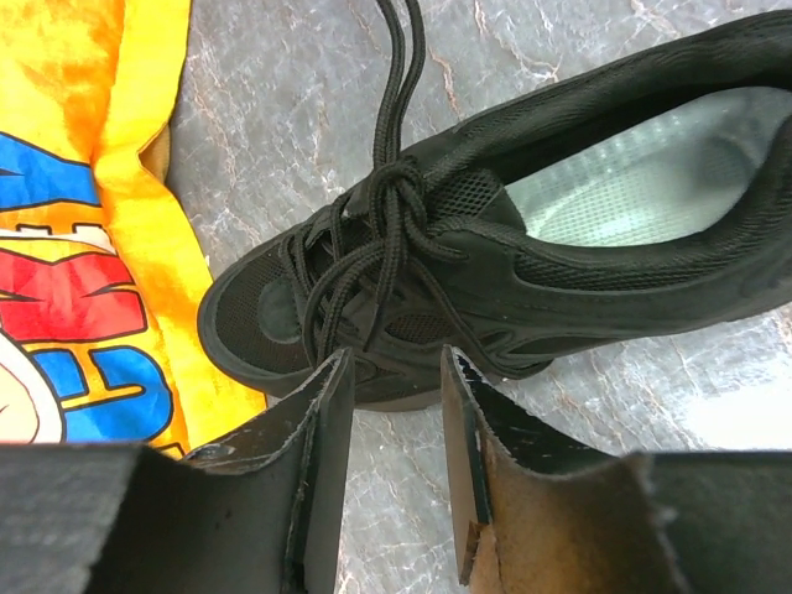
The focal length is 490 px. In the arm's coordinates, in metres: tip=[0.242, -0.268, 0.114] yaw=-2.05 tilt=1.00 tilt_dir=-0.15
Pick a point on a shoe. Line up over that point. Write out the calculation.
Shoe: pixel (609, 207)
Spot straight below the gripper: (436, 353)
Error right in the image ≈ 0.057 m
Error up in the image ≈ 0.052 m
Image right, in the arm's axes = (cos(yaw), sin(yaw)) = (cos(-2.05), sin(-2.05)) = (-0.461, -0.887)
Image up, in the arm's axes = (-sin(yaw), cos(yaw)) = (0.887, -0.461)
Move = error right · image right + error up · image up = 0.057 · (-0.461, -0.887) + 0.052 · (0.887, -0.461) = (0.020, -0.075) m
Target = tip + move = (0.242, -0.268) + (0.020, -0.075) = (0.262, -0.343) m
Distance to move = √(0.020² + (-0.075)²) = 0.078 m
Lined up before moving (within 0.02 m)? 0.078 ≥ 0.02, so no
